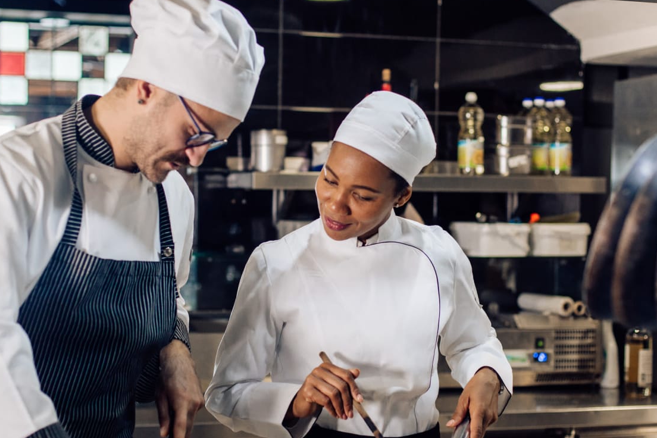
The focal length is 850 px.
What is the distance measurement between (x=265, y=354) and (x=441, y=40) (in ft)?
8.36

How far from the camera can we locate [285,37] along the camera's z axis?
12.3ft

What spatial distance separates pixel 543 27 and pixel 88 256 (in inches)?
121

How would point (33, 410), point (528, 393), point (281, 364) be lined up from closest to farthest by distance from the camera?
point (33, 410), point (281, 364), point (528, 393)

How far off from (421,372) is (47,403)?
0.80 meters

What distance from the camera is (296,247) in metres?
1.82

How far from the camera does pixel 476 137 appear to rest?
3.70 meters

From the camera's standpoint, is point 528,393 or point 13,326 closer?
point 13,326

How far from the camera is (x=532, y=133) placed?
12.7 ft

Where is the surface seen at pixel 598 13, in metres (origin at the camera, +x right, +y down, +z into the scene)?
(1.14, -0.87, 3.58)

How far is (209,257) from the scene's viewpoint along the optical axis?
3634mm

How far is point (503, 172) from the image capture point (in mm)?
3733

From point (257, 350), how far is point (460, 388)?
1.93m

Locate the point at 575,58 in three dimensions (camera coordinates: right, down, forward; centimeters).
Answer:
(115, -75, 397)

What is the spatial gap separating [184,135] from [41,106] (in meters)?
4.81

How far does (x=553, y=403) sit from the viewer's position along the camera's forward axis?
3.24m

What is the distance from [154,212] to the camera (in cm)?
156

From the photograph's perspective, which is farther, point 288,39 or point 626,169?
point 288,39

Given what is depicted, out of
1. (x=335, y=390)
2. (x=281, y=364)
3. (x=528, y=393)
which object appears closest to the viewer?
(x=335, y=390)

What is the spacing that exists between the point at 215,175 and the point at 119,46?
265 centimetres

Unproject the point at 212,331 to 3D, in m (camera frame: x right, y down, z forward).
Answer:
(-0.47, 0.45, 3.46)

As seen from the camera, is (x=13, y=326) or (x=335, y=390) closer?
(x=13, y=326)

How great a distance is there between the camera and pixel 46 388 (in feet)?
4.48
